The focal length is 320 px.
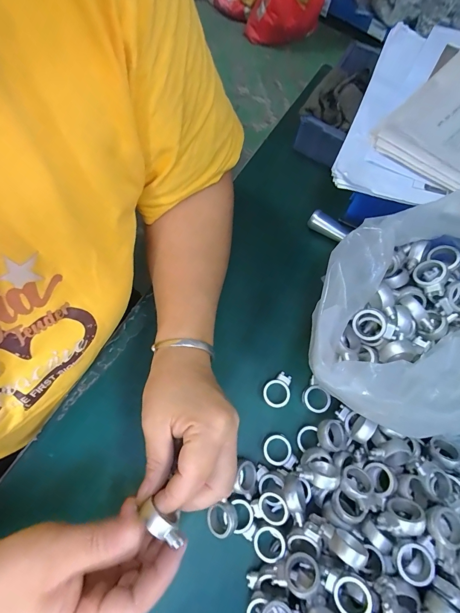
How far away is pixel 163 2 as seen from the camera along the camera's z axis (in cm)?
16.2

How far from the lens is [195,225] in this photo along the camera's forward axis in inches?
11.28

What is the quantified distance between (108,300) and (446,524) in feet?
1.016

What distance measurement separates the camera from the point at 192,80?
0.676 ft

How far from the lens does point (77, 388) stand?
301mm

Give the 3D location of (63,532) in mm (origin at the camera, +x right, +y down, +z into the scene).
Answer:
(-100, 136, 190)

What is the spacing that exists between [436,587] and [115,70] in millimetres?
378

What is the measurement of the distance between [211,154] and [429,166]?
0.622 ft

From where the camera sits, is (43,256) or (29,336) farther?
(29,336)

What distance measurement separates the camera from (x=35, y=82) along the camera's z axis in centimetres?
13.7

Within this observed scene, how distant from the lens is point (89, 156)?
0.173 metres

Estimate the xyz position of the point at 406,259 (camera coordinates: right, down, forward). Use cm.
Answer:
(16.0, -4.3, 28.6)

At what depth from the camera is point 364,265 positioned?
24.5cm

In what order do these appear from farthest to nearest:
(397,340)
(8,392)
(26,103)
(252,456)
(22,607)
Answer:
(252,456) > (397,340) > (8,392) > (22,607) > (26,103)

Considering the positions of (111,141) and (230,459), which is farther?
(230,459)

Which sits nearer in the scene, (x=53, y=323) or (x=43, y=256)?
(x=43, y=256)

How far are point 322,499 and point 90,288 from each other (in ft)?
0.825

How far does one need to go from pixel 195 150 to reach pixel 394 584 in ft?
1.146

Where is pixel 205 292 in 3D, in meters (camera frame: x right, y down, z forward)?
(-0.021, -0.013, 0.278)

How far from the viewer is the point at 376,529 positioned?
0.801 feet

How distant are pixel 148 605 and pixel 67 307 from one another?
0.612 feet

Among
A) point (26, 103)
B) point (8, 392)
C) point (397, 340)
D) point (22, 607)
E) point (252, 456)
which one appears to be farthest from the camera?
point (252, 456)

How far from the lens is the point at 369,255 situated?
24.6 cm
